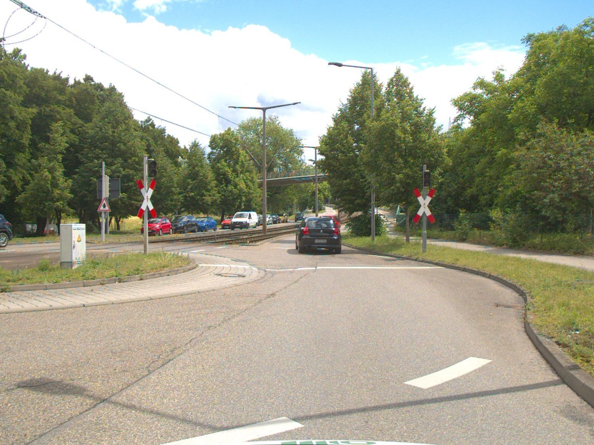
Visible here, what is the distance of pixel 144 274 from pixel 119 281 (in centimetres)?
108

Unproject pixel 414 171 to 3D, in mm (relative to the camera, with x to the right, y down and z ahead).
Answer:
(5005, -2061, 25431)

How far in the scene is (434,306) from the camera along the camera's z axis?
417 inches

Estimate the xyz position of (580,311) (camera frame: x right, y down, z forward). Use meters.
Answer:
(4.03, 1.21, 8.53)

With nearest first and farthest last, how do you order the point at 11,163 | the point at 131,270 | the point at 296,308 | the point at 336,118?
the point at 296,308 → the point at 131,270 → the point at 336,118 → the point at 11,163

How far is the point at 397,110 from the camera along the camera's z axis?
25.8 metres

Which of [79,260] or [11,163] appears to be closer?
[79,260]

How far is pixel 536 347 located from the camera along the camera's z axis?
24.0ft

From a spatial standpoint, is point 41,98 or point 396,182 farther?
point 41,98

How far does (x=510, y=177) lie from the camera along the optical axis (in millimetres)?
28506

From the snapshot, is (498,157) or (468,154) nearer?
(498,157)

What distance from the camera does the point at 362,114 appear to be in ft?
117

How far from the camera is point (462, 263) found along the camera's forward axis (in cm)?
1852

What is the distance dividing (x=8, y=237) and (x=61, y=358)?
2645 cm

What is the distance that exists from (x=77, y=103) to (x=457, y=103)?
3603cm

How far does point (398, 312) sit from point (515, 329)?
198cm

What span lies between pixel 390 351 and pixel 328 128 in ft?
97.4

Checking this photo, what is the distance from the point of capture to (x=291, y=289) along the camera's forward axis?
41.5ft

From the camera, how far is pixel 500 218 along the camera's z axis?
24.9 metres

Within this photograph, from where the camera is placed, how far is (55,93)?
50548 millimetres

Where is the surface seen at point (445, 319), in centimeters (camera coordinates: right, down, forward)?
(228, 143, 920)

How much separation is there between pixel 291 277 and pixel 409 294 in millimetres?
4051

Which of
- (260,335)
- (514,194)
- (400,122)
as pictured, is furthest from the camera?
(514,194)
